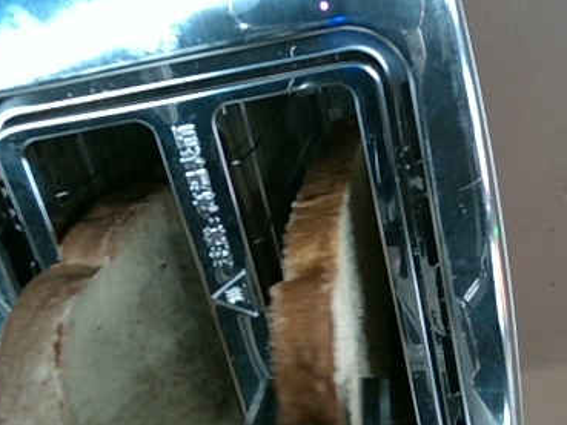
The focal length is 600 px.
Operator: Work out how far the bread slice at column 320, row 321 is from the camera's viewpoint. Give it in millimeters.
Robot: 129
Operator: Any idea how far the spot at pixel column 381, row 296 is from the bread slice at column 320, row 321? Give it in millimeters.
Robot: 49
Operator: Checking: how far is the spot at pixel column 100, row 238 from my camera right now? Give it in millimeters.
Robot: 170
